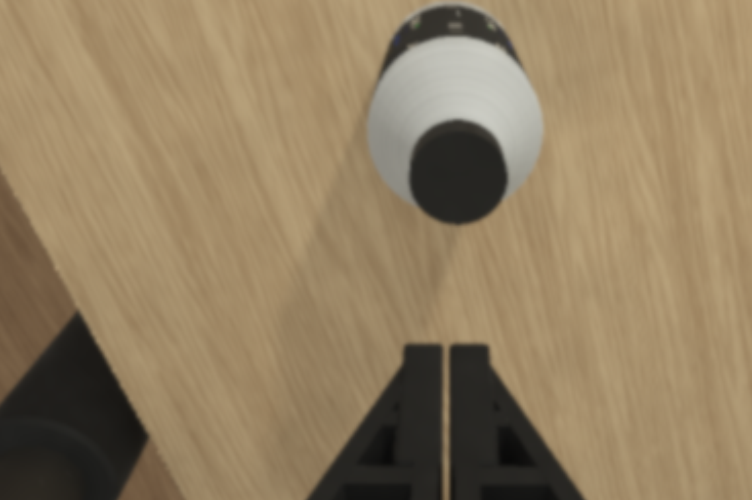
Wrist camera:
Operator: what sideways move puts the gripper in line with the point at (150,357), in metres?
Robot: 0.167 metres left
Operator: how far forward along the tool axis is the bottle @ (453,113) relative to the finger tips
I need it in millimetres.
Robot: 131 millimetres
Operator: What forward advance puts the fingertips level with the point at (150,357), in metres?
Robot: 0.258 metres
